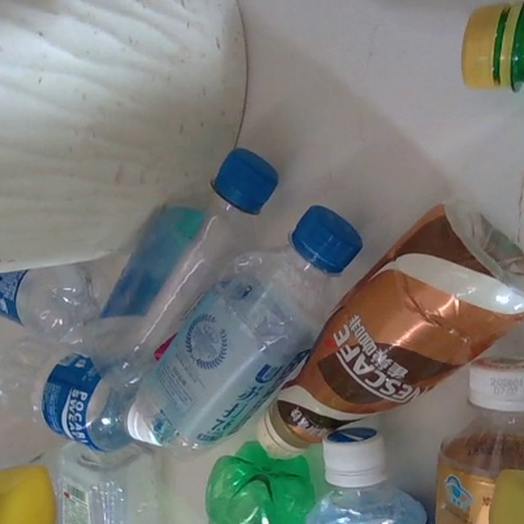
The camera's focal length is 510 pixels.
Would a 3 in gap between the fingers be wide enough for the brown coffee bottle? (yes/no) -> yes
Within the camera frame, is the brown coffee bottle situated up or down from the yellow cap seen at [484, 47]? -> down
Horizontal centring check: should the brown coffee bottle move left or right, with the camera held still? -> left
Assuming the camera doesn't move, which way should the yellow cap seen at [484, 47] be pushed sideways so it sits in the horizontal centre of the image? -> left
